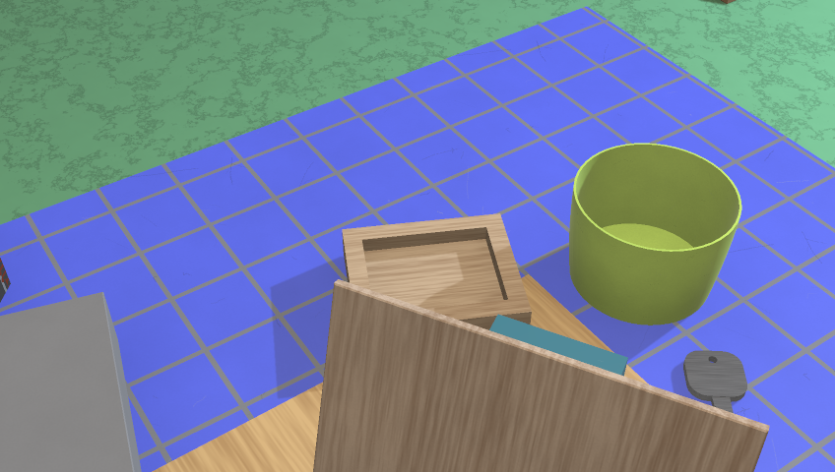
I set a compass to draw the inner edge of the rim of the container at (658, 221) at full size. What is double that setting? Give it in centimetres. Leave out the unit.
7.4

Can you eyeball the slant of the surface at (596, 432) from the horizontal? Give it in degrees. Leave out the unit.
72

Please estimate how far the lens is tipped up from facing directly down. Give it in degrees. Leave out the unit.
47

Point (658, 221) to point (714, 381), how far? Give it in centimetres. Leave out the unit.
10.2

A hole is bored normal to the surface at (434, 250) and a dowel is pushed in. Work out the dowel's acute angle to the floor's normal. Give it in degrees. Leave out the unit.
0

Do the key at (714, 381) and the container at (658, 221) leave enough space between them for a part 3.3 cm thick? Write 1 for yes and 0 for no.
0

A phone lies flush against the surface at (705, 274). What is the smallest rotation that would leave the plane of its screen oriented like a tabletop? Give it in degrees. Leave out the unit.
86

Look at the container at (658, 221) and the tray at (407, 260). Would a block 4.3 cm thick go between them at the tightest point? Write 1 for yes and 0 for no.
0

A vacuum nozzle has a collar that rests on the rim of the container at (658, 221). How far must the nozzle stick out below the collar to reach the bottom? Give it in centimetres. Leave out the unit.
5.0

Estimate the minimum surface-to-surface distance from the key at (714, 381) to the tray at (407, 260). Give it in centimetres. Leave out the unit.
7.1

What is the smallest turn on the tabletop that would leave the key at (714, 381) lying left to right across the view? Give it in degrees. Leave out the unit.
87

